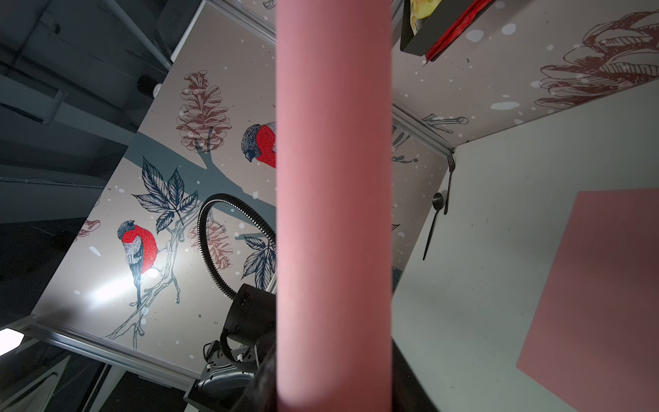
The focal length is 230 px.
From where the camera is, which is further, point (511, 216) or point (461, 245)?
point (461, 245)

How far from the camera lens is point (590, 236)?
0.360m

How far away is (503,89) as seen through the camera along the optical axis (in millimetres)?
567

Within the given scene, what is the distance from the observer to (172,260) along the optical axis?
2.379 ft

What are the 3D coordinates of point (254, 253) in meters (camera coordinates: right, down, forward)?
(-0.255, 0.156, 0.772)

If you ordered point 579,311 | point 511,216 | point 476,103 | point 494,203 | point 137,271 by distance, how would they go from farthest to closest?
point 137,271, point 476,103, point 494,203, point 511,216, point 579,311

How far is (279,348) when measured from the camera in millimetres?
68

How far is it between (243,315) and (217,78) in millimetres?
732

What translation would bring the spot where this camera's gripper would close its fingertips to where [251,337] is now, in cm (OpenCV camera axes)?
(-9.2, 9.4, 17.1)

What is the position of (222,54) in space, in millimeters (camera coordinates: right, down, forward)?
(-345, -446, 740)

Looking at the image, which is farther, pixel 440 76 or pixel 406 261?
pixel 406 261

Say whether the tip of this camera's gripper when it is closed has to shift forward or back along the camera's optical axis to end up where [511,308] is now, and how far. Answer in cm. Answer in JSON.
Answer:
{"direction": "forward", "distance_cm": 32.1}

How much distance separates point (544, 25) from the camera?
0.420 meters

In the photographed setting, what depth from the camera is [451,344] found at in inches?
19.40

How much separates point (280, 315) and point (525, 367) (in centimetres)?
48.0

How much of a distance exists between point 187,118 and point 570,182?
3.173 feet

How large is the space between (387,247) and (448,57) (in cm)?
66.6

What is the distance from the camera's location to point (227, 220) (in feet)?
2.481

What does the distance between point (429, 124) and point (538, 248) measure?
0.531 m

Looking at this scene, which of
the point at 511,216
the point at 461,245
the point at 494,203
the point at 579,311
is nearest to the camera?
the point at 579,311

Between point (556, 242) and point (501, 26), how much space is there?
0.397m

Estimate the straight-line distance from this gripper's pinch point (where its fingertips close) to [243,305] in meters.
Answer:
0.216

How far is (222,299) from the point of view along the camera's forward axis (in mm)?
752

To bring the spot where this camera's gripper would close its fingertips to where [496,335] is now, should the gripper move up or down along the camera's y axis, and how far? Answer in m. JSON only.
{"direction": "down", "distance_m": 0.174}

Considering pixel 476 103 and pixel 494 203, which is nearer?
pixel 494 203

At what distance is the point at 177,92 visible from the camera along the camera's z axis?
2.371 ft

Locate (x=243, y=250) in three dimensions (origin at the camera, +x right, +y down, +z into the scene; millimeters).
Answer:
(-288, 145, 766)
